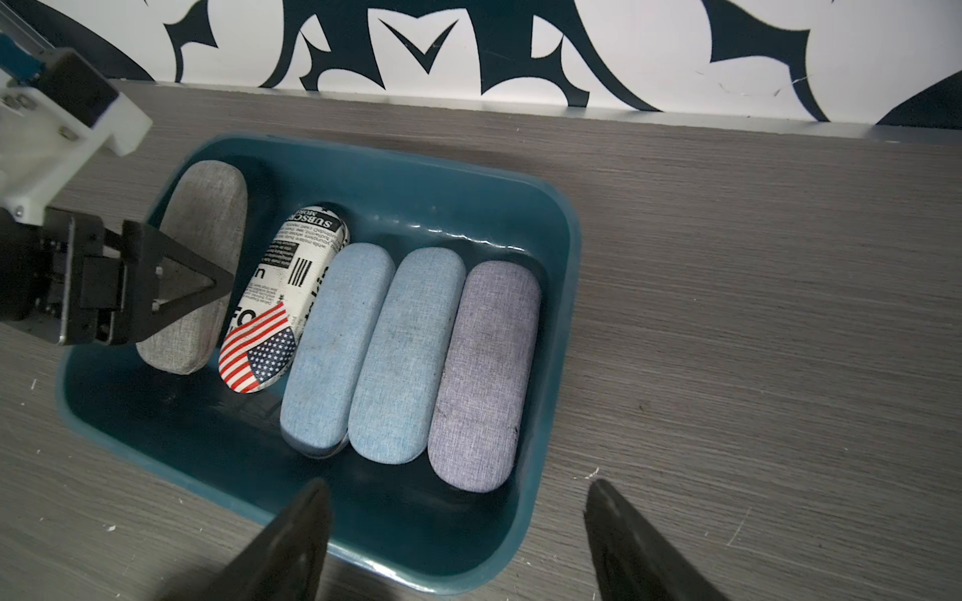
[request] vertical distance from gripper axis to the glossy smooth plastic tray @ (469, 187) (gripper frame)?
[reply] You need 46 millimetres up.
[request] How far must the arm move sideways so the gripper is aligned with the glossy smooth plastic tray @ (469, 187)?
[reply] It comes to 2 millimetres right.
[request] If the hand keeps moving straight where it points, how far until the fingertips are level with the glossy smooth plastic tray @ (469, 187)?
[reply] The glossy smooth plastic tray @ (469, 187): 211 millimetres.
